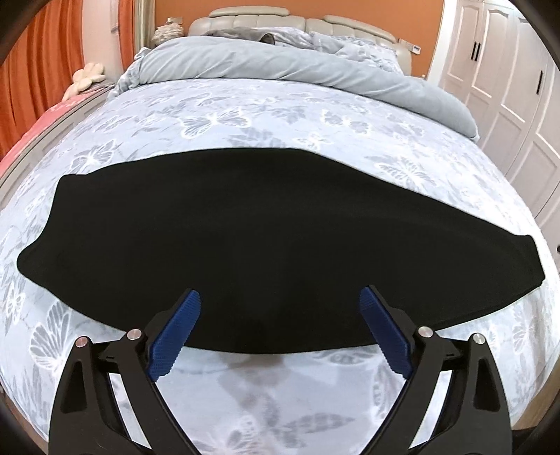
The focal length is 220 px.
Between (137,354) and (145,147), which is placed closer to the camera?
(137,354)

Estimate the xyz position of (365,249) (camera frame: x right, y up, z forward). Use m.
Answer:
(0.086, -0.021, 0.202)

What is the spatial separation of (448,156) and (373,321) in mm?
593

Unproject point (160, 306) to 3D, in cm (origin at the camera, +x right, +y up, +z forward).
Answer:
(-9.7, -6.5, 15.0)

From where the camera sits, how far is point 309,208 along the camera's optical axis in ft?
0.736

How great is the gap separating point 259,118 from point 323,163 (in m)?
0.222

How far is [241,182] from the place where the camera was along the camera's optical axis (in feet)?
0.778

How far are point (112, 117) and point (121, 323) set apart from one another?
62.3 centimetres

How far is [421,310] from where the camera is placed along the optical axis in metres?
0.163

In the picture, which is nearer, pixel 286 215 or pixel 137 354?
pixel 137 354

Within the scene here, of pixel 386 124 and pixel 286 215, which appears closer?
pixel 286 215

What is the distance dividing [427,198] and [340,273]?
0.683ft

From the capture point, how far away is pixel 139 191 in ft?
0.727

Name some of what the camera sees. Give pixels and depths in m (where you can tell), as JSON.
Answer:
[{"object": "plain grey duvet", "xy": [273, 64], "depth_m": 0.665}, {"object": "cream flower-shaped cushion", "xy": [85, 75]}, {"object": "pale blue-grey bedspread", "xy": [280, 116], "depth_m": 0.423}, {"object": "cream padded headboard", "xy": [265, 21]}]

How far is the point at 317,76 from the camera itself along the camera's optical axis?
26.43 inches

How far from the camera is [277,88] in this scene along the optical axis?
60.6cm

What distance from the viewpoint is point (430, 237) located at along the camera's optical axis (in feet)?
0.725

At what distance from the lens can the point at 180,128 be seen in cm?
36.3
